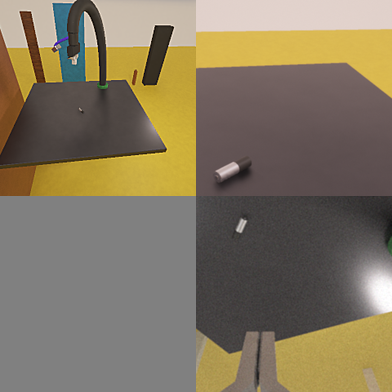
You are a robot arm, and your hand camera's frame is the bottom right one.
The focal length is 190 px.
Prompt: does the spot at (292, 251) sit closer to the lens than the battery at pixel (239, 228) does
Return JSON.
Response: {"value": false}

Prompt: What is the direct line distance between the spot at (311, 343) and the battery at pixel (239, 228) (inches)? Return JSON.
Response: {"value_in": 87.9}

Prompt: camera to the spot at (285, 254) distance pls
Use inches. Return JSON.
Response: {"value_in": 16.1}

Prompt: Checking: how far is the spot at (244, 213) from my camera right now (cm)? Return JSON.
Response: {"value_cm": 33.6}

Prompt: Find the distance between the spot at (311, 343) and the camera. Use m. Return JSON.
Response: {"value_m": 2.432}

